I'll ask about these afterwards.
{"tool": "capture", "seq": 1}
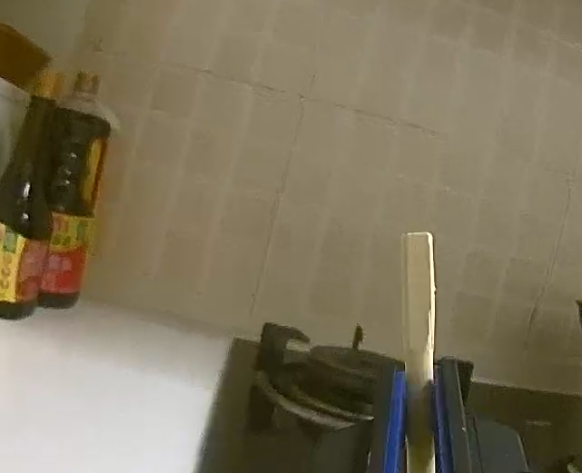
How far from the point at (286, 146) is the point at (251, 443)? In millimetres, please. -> approx. 497 millimeters
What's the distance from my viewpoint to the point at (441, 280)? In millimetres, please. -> approx. 820 millimeters
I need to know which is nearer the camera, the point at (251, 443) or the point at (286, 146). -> the point at (251, 443)
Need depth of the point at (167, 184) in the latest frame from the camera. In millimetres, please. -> approx. 802 millimeters
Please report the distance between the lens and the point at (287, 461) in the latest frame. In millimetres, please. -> approx. 381 millimeters
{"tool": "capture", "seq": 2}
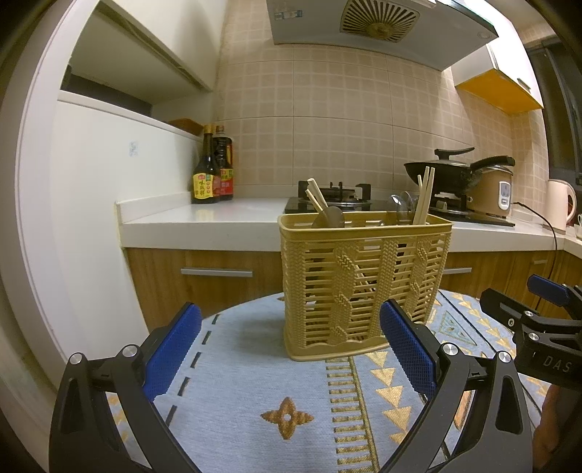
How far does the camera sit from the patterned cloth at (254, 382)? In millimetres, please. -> approx. 186 millimeters
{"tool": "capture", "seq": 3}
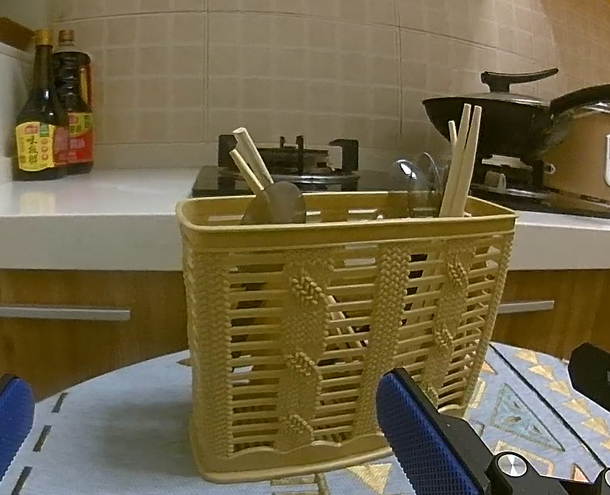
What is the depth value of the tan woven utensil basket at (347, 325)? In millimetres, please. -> approx. 199 millimeters
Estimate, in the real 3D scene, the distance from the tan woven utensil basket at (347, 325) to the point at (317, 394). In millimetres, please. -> approx. 40 millimeters
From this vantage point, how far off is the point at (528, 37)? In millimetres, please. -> approx. 985 millimeters
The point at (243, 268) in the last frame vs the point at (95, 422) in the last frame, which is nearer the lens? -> the point at (243, 268) in the last frame
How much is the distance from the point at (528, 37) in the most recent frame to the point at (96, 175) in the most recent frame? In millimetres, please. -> approx. 1151 millimeters
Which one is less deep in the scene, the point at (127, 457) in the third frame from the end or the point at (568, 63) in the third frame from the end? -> the point at (127, 457) in the third frame from the end
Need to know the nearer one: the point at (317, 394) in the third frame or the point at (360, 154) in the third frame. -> the point at (317, 394) in the third frame
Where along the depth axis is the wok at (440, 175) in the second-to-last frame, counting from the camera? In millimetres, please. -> approx. 568 millimeters
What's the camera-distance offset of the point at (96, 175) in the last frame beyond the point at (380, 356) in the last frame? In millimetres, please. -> approx. 475 millimeters
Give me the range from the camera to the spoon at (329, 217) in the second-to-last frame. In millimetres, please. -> approx. 176 millimeters
